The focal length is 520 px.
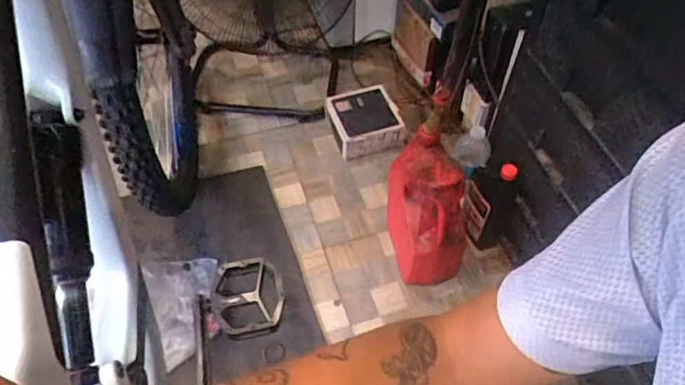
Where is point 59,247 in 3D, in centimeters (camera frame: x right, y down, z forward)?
(-25.7, 5.0, 47.5)

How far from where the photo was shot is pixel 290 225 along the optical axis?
1289 mm

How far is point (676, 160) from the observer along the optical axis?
27.7 centimetres

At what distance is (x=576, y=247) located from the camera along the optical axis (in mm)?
325

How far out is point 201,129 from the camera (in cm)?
142.4

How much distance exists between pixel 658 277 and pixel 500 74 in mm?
1038

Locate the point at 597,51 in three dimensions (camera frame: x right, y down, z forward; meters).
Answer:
(0.377, -0.209, 0.773)

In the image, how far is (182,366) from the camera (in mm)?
1046

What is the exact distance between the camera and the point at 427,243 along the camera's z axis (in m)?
1.062

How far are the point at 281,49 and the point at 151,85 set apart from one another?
0.409 m

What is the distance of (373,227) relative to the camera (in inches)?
49.98

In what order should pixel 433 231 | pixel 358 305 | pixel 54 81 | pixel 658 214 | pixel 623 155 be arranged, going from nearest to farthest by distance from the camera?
pixel 658 214 < pixel 54 81 < pixel 623 155 < pixel 433 231 < pixel 358 305

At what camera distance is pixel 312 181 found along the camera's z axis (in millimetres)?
1352

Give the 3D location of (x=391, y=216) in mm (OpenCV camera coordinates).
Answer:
(101, 49, 1073)

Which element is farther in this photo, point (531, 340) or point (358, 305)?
point (358, 305)

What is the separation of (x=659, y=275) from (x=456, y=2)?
109.9cm

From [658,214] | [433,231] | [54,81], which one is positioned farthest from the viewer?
[433,231]

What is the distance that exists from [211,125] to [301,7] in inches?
15.63

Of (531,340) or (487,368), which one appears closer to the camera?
(531,340)

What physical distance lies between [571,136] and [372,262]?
0.526 metres

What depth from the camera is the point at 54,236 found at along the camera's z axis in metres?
0.472

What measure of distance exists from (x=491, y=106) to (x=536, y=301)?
3.181 ft

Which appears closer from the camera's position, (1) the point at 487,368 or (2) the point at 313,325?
(1) the point at 487,368
